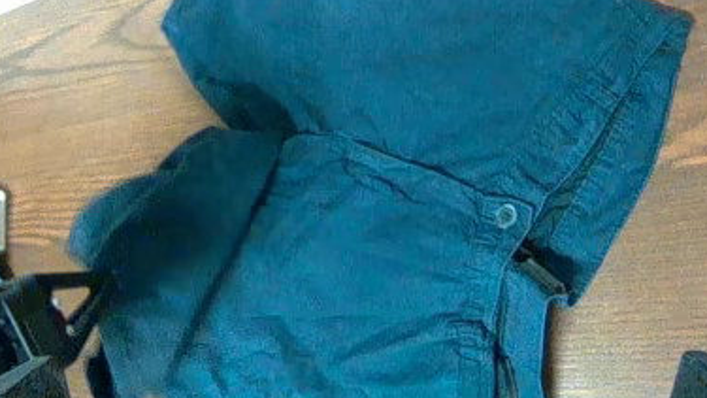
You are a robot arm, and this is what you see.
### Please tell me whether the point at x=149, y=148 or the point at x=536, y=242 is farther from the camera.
The point at x=149, y=148

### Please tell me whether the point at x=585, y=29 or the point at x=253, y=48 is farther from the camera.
The point at x=253, y=48

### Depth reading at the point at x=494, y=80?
47.8 cm

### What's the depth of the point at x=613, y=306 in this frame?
42.1 cm

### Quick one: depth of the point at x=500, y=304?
44.4 cm

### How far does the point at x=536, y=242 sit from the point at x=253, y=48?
32.7 cm

